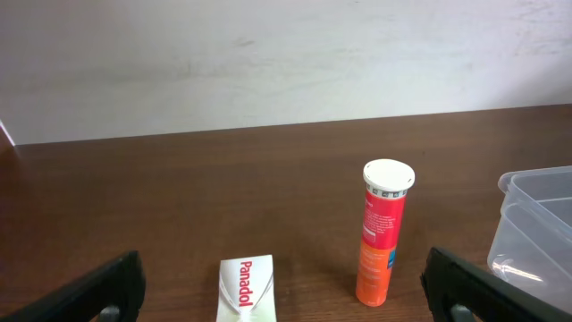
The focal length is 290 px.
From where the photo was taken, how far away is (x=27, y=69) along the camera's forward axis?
54.0 centimetres

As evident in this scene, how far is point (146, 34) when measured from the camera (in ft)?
1.721

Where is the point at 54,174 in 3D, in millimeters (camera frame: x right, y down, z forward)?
(-402, 23, 497)

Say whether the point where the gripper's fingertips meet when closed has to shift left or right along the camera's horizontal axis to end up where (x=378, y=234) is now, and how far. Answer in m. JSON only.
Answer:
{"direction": "right", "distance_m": 0.069}

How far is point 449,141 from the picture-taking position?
520mm

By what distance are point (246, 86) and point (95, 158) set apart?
31.6cm

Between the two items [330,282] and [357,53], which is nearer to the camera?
[330,282]

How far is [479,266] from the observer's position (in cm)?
28.8

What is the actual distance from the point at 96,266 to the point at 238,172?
22.5 cm

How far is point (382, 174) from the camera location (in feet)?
0.656

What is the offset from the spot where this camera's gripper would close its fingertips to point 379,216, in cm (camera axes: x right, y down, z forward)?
(6.7, 0.5, 11.1)

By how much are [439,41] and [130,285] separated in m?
0.648

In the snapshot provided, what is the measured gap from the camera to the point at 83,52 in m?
0.532

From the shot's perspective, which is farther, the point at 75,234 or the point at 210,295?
the point at 75,234

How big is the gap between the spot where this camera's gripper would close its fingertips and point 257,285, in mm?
172

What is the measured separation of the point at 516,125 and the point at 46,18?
35.01 inches

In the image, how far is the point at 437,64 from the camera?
0.584 metres

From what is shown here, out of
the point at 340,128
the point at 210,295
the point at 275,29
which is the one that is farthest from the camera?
the point at 340,128

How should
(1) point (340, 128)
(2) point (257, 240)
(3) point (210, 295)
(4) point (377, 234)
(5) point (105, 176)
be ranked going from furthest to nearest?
1. (1) point (340, 128)
2. (5) point (105, 176)
3. (2) point (257, 240)
4. (3) point (210, 295)
5. (4) point (377, 234)

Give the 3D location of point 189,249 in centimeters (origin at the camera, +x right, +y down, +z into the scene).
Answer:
(-11.2, 10.0, 33.2)

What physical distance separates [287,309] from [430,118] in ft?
1.685

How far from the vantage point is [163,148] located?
55.9 cm

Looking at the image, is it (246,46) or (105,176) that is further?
(246,46)

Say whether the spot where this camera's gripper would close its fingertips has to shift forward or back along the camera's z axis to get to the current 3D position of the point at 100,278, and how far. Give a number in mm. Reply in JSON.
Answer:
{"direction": "back", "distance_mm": 21}

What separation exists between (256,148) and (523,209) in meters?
0.403

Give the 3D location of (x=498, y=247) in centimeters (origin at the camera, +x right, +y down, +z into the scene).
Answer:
(20.1, 8.1, 27.2)

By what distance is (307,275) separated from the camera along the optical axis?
293 mm
